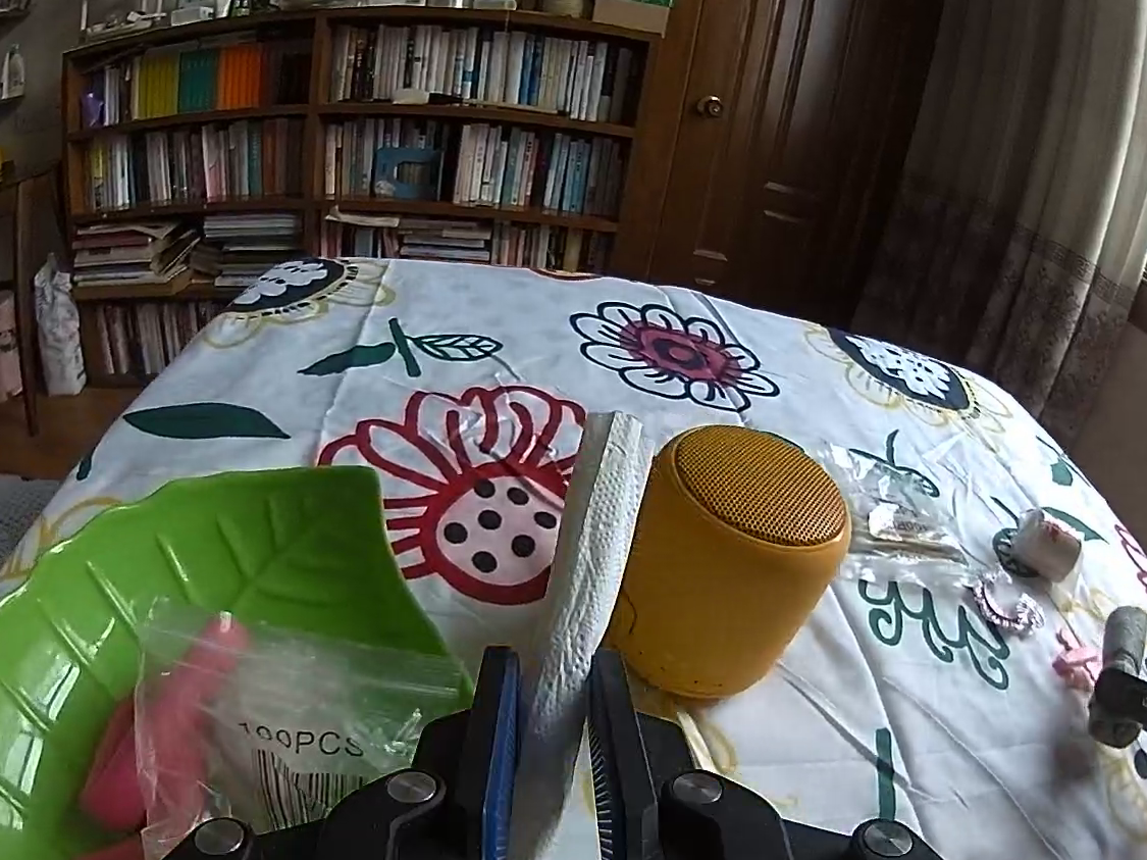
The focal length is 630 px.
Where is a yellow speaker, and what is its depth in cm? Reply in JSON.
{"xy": [726, 561], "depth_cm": 17.5}
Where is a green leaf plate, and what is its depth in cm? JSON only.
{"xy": [119, 587], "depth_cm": 18.7}
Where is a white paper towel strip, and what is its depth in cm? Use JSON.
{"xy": [593, 587], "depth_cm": 12.6}
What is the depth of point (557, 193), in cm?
147.0
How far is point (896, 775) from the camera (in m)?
0.200
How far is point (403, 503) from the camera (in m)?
0.280
